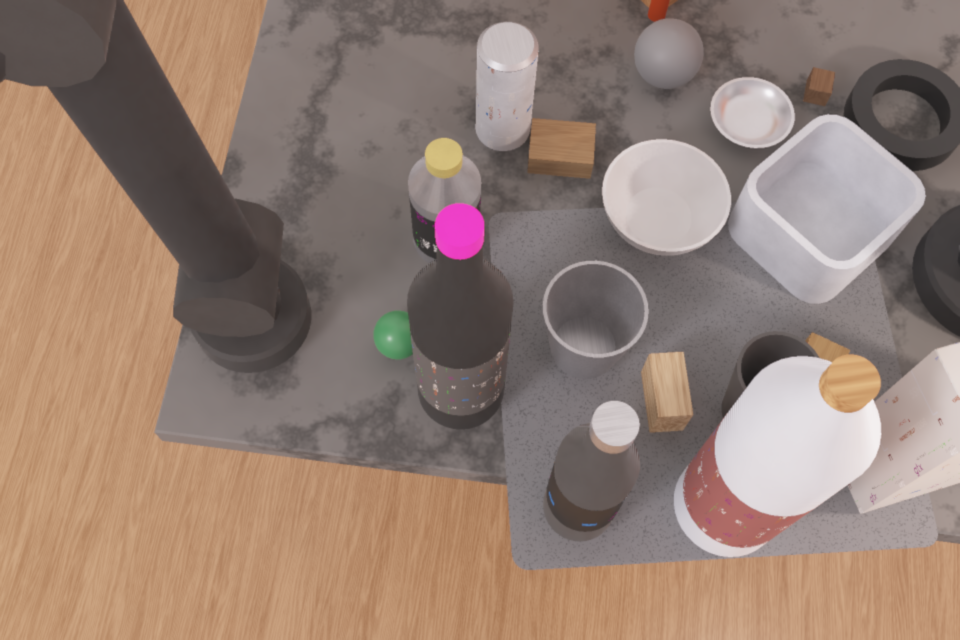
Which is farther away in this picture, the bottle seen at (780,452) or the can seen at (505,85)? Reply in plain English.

The can is more distant.

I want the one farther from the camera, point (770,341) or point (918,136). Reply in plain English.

Looks like point (918,136).

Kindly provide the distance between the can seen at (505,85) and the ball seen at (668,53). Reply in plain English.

I'd say 7.1 inches.

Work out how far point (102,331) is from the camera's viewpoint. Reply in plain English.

Roughly 74.7 inches.

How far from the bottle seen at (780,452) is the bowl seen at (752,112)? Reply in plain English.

It's about 19.2 inches.

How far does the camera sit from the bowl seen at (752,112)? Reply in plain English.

Depth: 40.2 inches.

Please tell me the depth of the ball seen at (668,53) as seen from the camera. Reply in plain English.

Maybe 38.6 inches.

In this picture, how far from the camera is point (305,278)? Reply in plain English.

37.3 inches from the camera.

